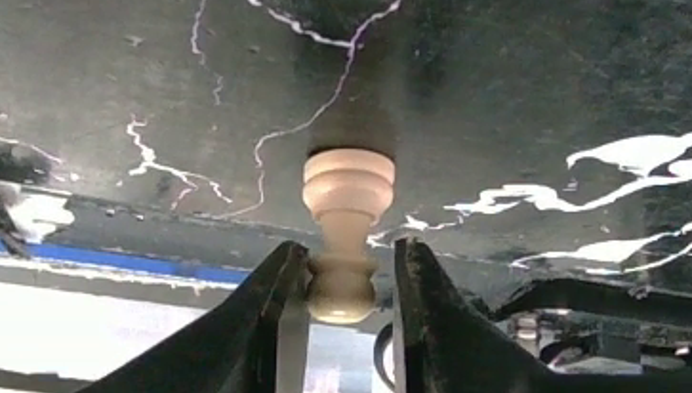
more distant: the spot at pixel 307,132 or the spot at pixel 149,42	spot at pixel 307,132
further back: the spot at pixel 210,25 or the spot at pixel 46,302	spot at pixel 46,302
dist the spot at pixel 210,25 to the spot at pixel 485,132 (cm)	5
depth to the spot at pixel 130,298 (cm)	29
